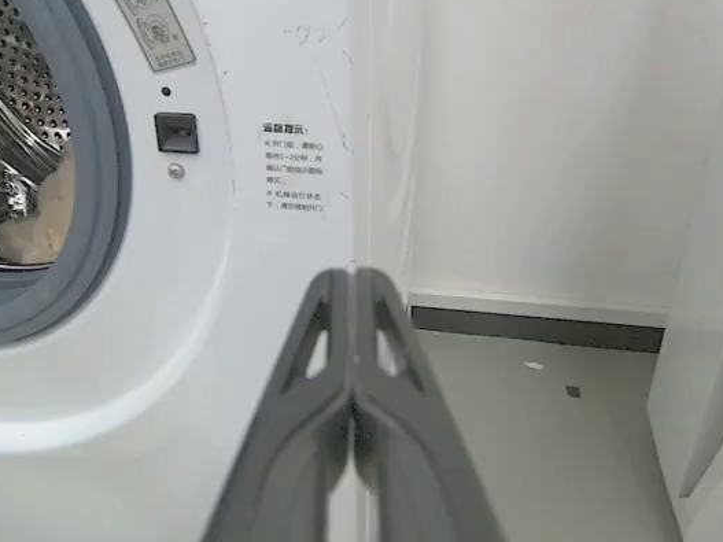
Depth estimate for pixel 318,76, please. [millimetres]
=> 308 mm.
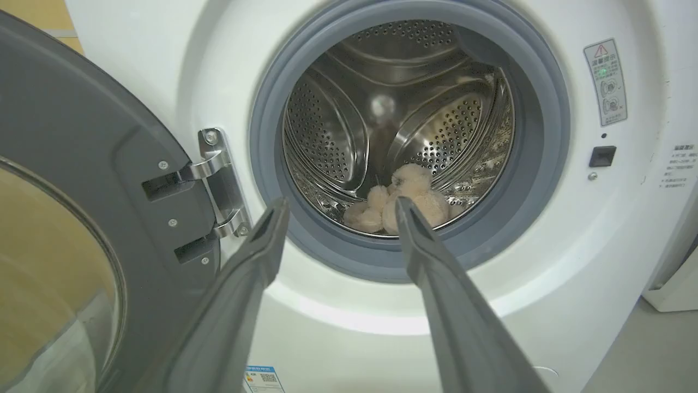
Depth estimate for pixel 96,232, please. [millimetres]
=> 221 mm.
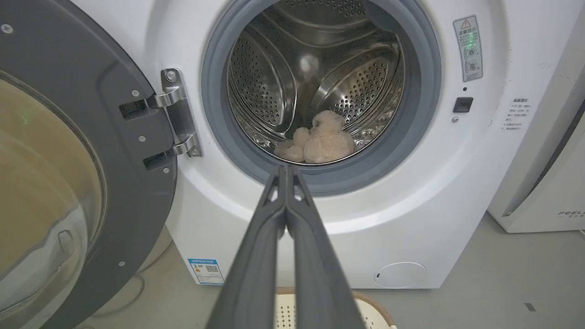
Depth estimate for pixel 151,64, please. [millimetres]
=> 296 mm.
